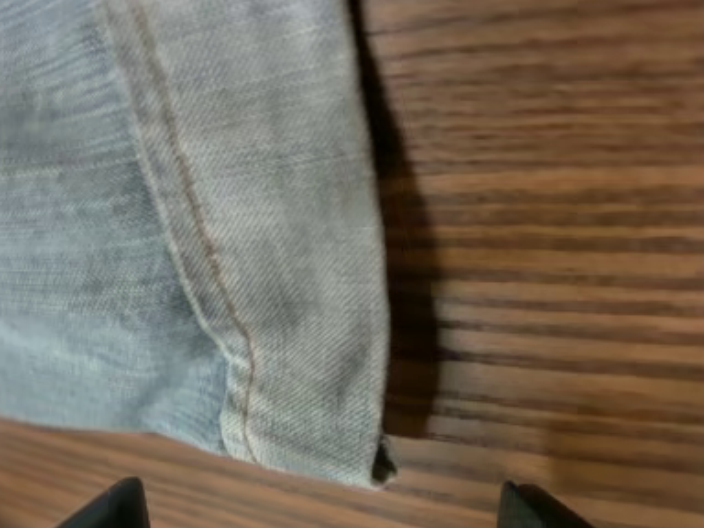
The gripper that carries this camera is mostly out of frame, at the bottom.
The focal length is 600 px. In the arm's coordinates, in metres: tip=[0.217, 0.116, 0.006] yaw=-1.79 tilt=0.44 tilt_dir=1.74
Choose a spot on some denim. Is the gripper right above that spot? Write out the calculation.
Denim: at (72, 237)
Spot straight below the gripper: (356, 470)
Gap right in the picture ≈ -0.060 m
Gap up in the picture ≈ 0.028 m
Picture right, in the arm's axes = (cos(yaw), sin(yaw)) = (cos(-1.79), sin(-1.79)) = (-0.217, -0.976)
Picture up, in the arm's axes = (-sin(yaw), cos(yaw)) = (0.976, -0.217)
Move = gap right * picture right + gap up * picture up = -0.060 * (-0.217, -0.976) + 0.028 * (0.976, -0.217) = (0.040, 0.052) m
Goal = tip + move = (0.217, 0.116) + (0.040, 0.052) = (0.257, 0.168) m
Length of the move = sqrt(0.040^2 + 0.052^2) = 0.066 m
Lined up (within 0.02 m)? 0.066 >= 0.02, so no
